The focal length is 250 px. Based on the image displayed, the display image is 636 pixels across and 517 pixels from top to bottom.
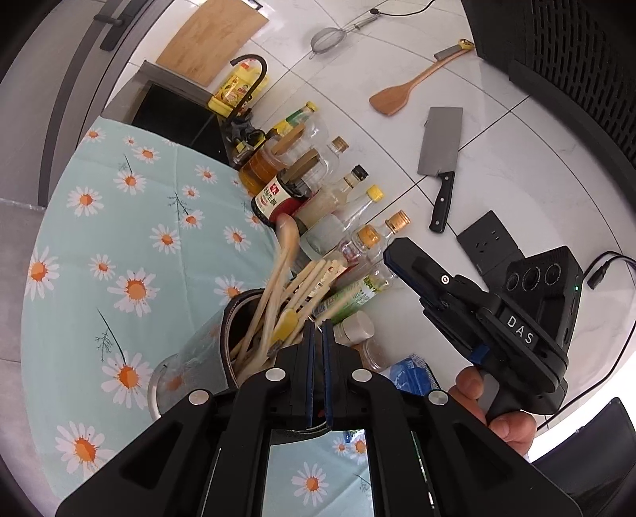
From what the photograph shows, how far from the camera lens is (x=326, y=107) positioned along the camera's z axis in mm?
628

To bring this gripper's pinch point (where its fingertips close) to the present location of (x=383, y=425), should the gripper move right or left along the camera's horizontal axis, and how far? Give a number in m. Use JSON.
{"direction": "right", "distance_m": 0.018}

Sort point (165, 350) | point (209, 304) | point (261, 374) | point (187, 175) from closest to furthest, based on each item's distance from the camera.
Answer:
point (261, 374)
point (165, 350)
point (209, 304)
point (187, 175)

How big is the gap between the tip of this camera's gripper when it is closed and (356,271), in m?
0.326

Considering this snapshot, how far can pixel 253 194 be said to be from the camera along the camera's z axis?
60.3 cm

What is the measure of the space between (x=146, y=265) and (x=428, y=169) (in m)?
0.515

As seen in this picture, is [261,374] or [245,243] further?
[245,243]

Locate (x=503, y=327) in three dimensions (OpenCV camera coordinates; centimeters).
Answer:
(9.9, 3.3, 10.2)

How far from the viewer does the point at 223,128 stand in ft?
2.374

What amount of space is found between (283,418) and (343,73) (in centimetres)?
87.1

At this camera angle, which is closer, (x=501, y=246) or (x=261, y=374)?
(x=261, y=374)

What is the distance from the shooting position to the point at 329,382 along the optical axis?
7.9 cm

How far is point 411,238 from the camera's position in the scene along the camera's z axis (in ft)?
1.481

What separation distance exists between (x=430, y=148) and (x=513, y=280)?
36.7 cm

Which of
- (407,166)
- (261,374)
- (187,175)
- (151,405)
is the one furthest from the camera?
(407,166)

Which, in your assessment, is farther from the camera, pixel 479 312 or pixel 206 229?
pixel 206 229

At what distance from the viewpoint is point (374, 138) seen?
1.717 ft

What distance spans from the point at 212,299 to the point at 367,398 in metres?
0.305

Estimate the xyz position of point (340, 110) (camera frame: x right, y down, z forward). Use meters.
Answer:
(0.060, -0.441, 0.596)

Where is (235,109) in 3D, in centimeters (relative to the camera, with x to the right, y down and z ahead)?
(-31.0, -57.9, 73.5)

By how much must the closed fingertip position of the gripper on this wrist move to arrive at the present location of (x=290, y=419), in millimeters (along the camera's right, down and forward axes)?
(-9, 13, -65)

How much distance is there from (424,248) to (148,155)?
574 mm

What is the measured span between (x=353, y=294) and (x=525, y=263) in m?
0.309

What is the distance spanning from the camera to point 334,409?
0.068 metres

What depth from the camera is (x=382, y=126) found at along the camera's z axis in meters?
0.513

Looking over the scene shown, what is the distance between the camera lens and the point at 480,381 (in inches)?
5.13

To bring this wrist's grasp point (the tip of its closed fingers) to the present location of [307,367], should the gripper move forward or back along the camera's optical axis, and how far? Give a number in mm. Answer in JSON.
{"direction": "back", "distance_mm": 43}
